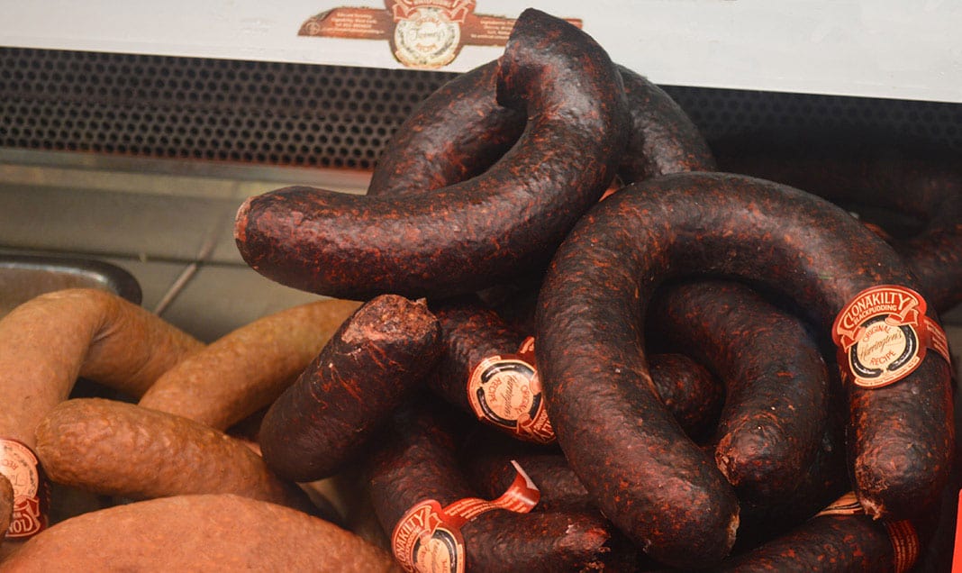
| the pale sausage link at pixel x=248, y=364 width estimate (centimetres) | 4.3 |
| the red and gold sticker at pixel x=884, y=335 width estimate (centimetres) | 4.2 |
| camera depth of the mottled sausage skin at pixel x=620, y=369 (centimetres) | 54.4 |
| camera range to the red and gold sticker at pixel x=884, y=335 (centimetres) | 56.3 |
